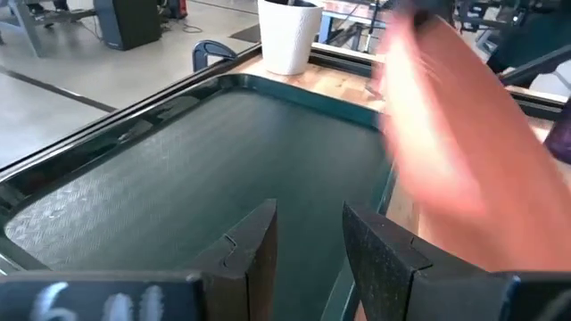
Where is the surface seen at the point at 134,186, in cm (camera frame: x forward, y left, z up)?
(32.8, 17.4, -2.7)

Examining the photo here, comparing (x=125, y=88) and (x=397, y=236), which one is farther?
(x=125, y=88)

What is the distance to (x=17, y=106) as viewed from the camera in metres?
2.200

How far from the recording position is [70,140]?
14.05 inches

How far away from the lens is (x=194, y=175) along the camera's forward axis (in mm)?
350

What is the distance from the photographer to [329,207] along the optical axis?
32.9 centimetres

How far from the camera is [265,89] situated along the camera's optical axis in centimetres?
54.8

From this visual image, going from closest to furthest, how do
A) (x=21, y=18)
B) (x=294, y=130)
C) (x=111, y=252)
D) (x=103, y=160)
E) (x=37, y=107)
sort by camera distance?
(x=111, y=252) → (x=103, y=160) → (x=294, y=130) → (x=37, y=107) → (x=21, y=18)

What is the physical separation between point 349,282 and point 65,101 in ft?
9.343

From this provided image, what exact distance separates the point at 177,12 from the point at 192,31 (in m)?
0.557

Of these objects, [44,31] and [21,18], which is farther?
[44,31]

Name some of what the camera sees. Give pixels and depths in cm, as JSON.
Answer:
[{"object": "green tray floor", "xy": [178, 196], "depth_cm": 32.2}]

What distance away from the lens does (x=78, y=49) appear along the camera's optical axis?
10.565ft

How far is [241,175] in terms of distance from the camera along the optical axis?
359 mm

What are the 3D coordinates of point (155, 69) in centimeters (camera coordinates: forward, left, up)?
(298.8, 137.0, 98.3)

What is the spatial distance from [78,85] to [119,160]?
9.346 ft

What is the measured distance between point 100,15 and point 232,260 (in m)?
4.073

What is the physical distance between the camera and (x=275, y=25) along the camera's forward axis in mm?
572
